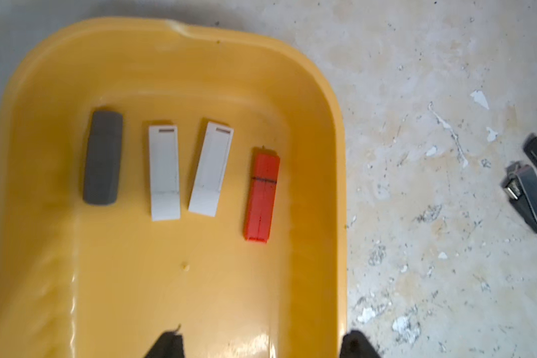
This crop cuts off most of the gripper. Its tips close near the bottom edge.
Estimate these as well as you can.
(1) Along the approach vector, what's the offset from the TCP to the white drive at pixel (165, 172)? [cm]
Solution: 12.4
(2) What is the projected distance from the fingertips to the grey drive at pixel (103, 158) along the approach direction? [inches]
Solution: 4.8
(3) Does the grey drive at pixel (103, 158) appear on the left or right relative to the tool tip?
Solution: left
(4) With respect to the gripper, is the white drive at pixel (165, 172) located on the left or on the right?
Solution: left
